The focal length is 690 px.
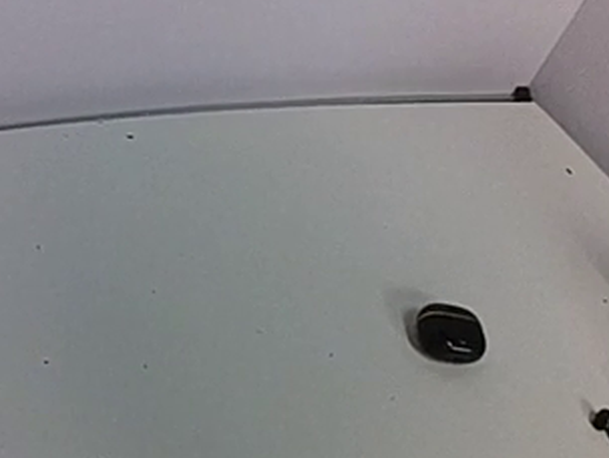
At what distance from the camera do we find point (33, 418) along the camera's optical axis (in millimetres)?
334

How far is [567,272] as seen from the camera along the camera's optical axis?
2.106ft

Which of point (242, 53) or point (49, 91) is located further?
point (242, 53)

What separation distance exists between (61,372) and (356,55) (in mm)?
470

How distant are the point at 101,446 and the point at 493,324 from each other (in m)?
0.33

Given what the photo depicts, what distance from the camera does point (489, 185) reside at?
69.6 cm

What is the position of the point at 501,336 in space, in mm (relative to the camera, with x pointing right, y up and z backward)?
(160, -84, -533)

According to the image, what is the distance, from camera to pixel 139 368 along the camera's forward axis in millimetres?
385

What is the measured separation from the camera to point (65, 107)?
53.6cm

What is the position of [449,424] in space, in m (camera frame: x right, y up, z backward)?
(0.100, -0.131, -0.445)

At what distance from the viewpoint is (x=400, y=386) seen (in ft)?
1.48

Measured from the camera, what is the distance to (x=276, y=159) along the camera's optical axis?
0.58 meters

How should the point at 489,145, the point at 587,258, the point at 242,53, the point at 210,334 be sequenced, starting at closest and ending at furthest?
the point at 210,334
the point at 242,53
the point at 587,258
the point at 489,145

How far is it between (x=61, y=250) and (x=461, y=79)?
1.945ft

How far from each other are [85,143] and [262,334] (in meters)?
0.21

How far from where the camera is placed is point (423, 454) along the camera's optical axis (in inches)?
16.45

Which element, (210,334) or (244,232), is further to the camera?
(244,232)

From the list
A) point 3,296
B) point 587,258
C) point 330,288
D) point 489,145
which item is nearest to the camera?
point 3,296

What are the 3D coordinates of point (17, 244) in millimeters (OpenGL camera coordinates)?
(-185, -8, -414)

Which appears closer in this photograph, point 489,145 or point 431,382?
point 431,382

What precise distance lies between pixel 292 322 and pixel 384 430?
0.313 feet

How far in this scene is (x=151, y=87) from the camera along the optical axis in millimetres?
577

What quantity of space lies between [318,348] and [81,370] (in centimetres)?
15.8
